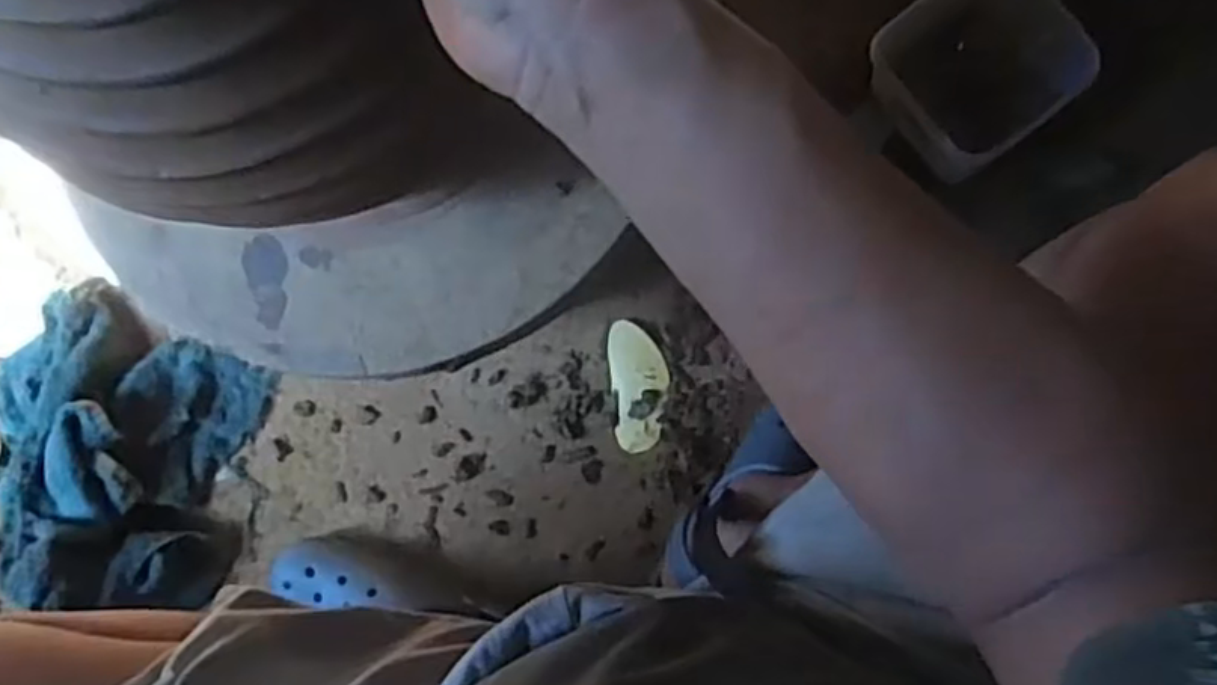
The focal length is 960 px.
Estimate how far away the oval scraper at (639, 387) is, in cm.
82.8
